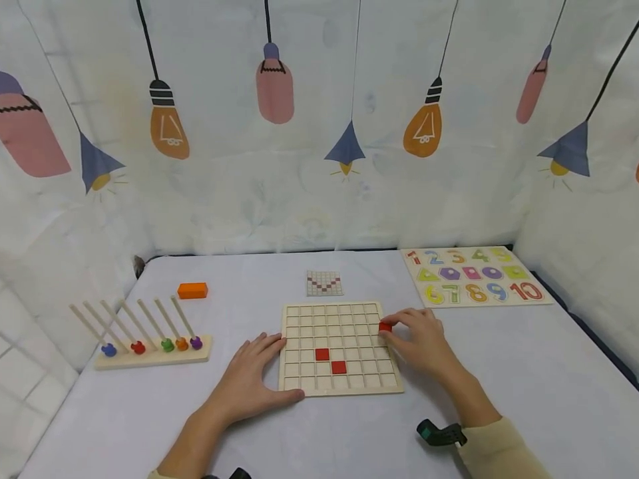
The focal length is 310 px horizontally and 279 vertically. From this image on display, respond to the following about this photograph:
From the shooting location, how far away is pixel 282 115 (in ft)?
2.125

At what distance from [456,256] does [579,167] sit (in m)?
0.346

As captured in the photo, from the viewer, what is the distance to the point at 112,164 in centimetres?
66.6

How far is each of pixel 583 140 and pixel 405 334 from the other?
0.597 metres

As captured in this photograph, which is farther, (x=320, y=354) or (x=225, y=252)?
(x=225, y=252)

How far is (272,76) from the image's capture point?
0.596 m

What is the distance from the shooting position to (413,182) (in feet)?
2.638

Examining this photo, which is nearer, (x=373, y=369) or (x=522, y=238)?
(x=373, y=369)

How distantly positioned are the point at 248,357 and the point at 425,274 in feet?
1.597

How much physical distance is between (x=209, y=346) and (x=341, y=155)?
1.727ft

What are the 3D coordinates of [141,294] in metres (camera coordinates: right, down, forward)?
(-0.419, 0.145, 0.716)

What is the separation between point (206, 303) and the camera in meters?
0.720

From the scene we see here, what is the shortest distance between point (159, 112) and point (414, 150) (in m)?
0.543

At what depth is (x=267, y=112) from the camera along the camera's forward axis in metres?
0.641

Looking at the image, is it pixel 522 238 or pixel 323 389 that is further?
pixel 522 238

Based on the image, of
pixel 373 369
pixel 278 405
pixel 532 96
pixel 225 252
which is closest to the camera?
pixel 278 405

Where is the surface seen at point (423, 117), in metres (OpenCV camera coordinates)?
(0.215, -0.280, 0.644)

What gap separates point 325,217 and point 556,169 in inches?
22.18

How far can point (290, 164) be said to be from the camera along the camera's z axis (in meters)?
0.726

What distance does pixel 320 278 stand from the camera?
0.783 meters

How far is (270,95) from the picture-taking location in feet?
2.033

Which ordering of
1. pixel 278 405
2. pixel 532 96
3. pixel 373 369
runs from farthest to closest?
pixel 532 96, pixel 373 369, pixel 278 405

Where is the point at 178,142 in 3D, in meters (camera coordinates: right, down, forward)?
(-0.301, -0.230, 0.654)
